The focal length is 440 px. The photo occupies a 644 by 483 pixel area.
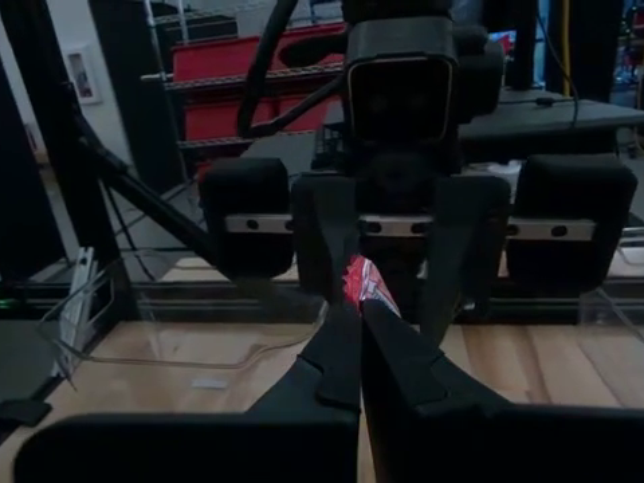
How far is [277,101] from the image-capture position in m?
2.409

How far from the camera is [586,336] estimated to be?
1.489ft

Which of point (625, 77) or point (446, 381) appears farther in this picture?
point (625, 77)

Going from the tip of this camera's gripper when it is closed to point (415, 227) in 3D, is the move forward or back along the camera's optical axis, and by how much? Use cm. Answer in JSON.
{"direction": "forward", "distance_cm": 9.3}

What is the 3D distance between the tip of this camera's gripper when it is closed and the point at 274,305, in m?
0.431

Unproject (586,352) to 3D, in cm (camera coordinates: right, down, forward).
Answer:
(25.8, 10.8, 43.1)

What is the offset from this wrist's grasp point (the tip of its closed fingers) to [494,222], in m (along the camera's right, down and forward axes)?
(0.064, -0.027, 0.071)

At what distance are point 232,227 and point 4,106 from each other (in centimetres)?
304.6

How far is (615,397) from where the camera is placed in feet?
1.234

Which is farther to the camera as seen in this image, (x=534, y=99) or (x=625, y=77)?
(x=625, y=77)

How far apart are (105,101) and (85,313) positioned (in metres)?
4.311

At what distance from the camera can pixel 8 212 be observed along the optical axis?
99.85 inches

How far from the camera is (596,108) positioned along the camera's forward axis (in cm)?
80.1

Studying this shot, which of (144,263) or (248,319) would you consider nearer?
(248,319)

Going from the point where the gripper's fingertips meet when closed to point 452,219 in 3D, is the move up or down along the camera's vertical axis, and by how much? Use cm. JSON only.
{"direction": "up", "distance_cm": 2.8}

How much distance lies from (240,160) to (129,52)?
12.787 ft

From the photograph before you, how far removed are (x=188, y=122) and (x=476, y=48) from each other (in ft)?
8.278

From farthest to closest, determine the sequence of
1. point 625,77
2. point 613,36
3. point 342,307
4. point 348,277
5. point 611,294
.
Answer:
point 625,77 > point 613,36 > point 611,294 > point 348,277 > point 342,307

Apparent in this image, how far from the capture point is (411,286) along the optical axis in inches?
8.61

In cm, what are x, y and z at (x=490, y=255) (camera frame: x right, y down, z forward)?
(7.1, 0.6, 18.7)

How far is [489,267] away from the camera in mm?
190

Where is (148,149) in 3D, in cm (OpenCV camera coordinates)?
(-151.0, -79.6, 371.8)

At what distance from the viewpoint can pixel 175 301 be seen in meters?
0.566

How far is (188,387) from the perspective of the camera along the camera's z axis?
17.14 inches

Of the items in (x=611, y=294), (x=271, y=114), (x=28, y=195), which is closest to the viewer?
(x=611, y=294)

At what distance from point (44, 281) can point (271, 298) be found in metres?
0.376

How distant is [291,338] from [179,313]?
156mm
